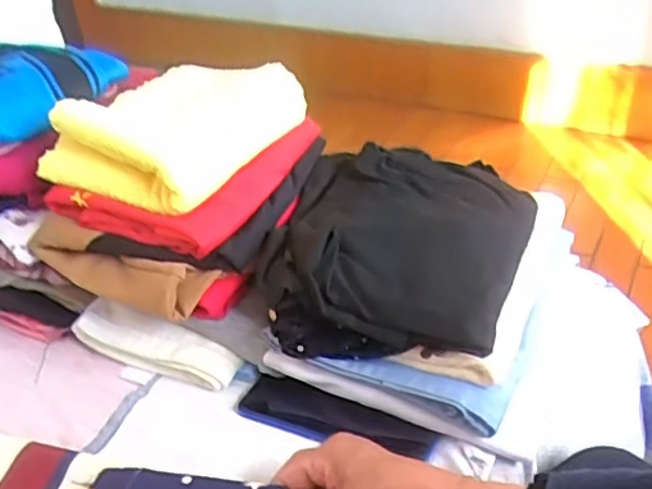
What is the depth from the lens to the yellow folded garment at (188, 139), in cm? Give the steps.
Edges: (36, 174), (304, 93)
Physical span across the line of sight: about 25.1 cm
Span in pixels = sqrt((304 - 36)^2 + (174 - 93)^2) = 280 px
Focal length: about 720 px
Distance = focal length * physical span / span in pixels = 720 * 25.1 / 280 = 64.5 cm
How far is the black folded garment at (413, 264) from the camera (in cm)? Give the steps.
Edges: (261, 251), (526, 250)
Physical span across the line of sight: about 23.4 cm
Span in pixels = sqrt((526 - 261)^2 + (251 - 250)^2) = 265 px
Distance = focal length * physical span / span in pixels = 720 * 23.4 / 265 = 63.6 cm
